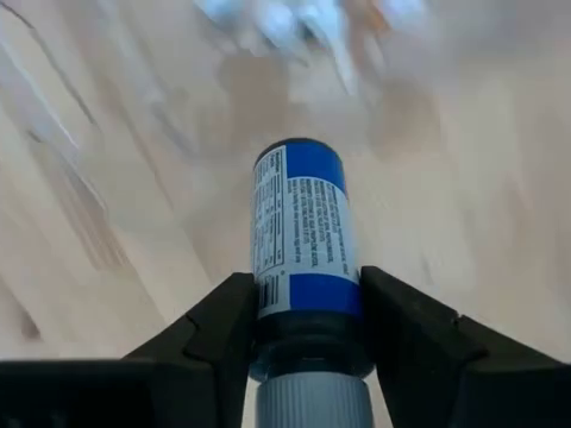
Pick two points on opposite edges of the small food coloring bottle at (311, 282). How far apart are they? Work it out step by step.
Actual size ≈ 2.6 cm
Endpoints: (256, 282), (358, 282)
Size in pixels = 358 - 256 = 102 px
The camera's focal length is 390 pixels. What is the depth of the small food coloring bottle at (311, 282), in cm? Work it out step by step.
Depth = focal length · actual size / size in pixels = 390 · 2.6 / 102 = 9.9 cm
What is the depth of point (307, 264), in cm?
9.4
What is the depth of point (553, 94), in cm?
24.8
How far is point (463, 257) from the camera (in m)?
0.28
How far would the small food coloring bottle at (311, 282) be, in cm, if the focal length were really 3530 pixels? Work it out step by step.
Depth = focal length · actual size / size in pixels = 3530 · 2.6 / 102 = 90.0 cm
